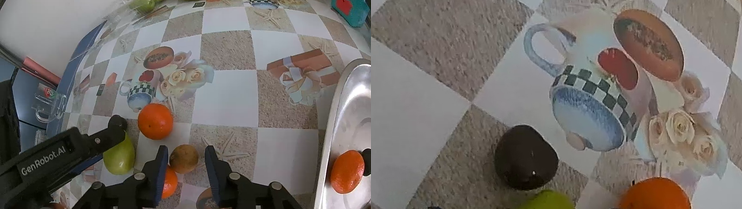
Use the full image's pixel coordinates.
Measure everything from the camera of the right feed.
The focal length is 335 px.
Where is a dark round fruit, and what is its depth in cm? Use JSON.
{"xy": [525, 158], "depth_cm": 13.5}
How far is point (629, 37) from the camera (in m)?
0.188
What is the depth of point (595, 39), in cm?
18.1
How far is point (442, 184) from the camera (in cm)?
14.2
